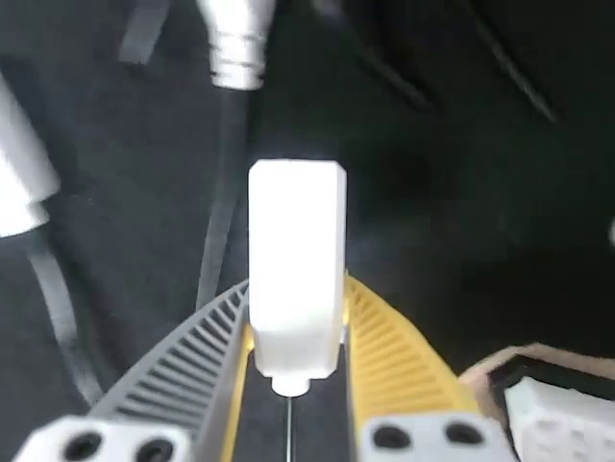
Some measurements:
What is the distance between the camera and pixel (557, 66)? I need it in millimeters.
125
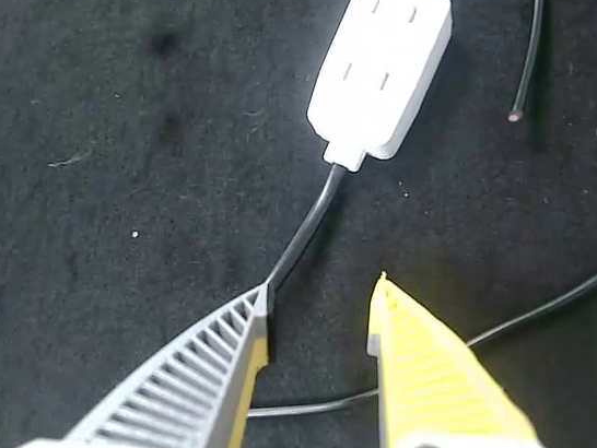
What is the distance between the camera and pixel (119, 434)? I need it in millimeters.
81
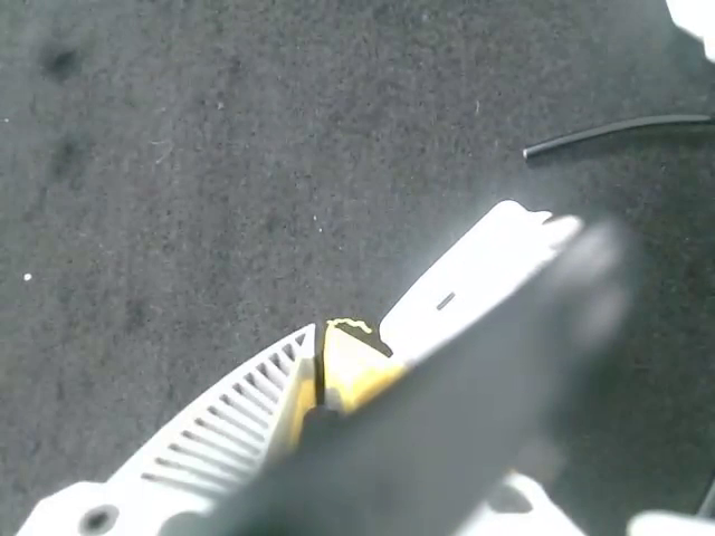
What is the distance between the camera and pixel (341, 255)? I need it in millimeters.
155
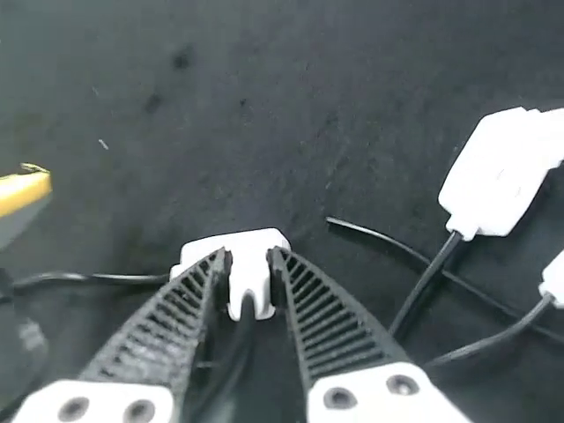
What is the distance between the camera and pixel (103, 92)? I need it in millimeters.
299
